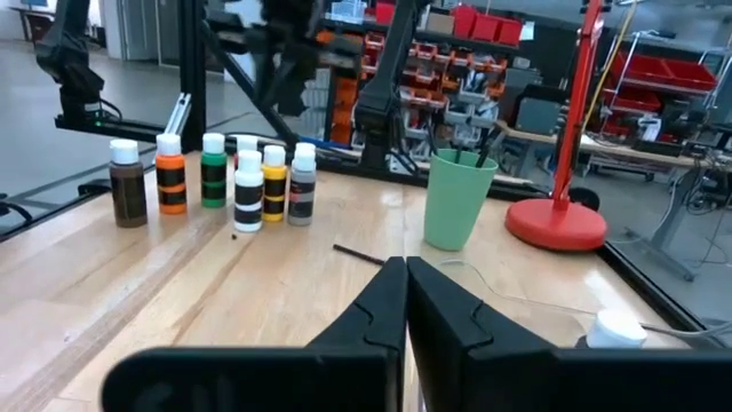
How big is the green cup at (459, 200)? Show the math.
Physical size ~ 13.9 cm
Opposite edges: (452, 250), (466, 152)
Size in the image = sqrt((466 - 452)**2 + (250 - 152)**2) = 99 px
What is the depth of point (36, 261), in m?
0.362
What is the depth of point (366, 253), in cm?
47.0
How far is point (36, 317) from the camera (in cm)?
29.9
